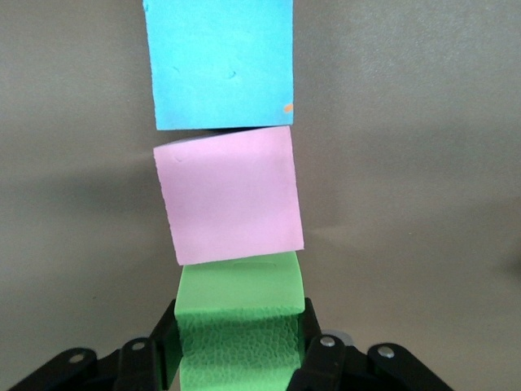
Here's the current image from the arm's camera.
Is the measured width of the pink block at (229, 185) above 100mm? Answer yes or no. no
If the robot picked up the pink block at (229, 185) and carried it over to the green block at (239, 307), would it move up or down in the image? down
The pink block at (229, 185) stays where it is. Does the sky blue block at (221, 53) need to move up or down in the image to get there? down
